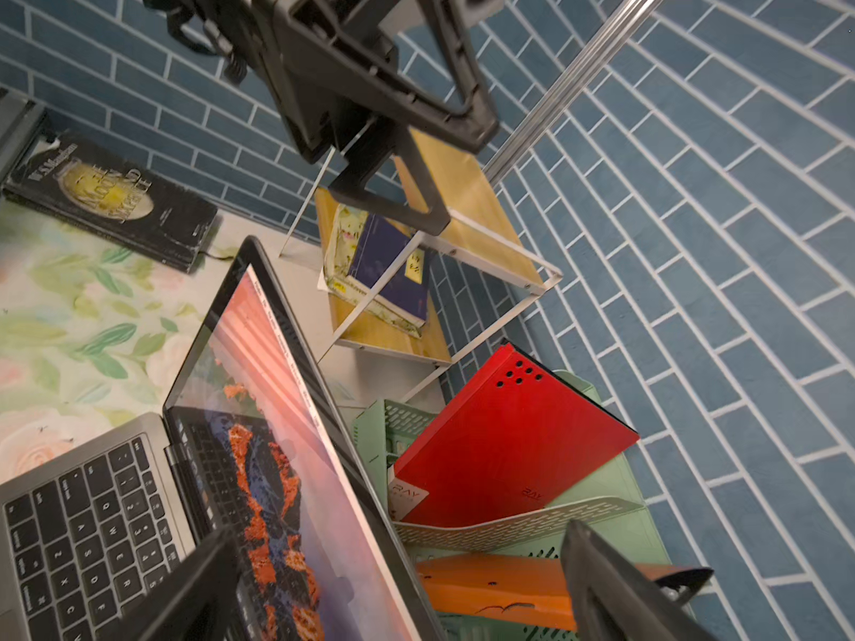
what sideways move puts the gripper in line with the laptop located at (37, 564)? 26.9cm to the left
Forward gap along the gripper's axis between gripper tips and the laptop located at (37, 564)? 10.6cm
